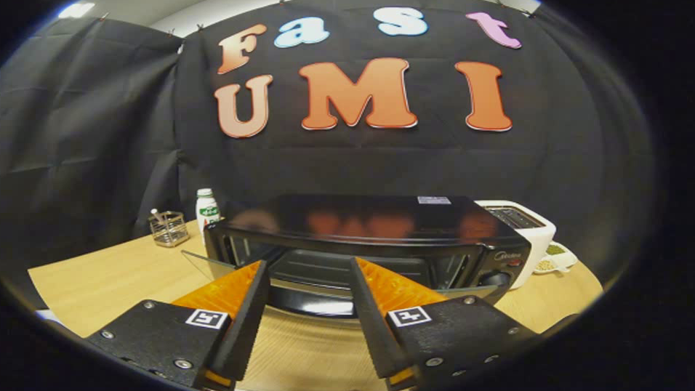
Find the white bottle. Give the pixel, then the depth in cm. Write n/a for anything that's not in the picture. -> x=207, y=208, 54cm
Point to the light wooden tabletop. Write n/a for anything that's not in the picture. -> x=129, y=281
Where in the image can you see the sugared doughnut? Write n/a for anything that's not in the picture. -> n/a
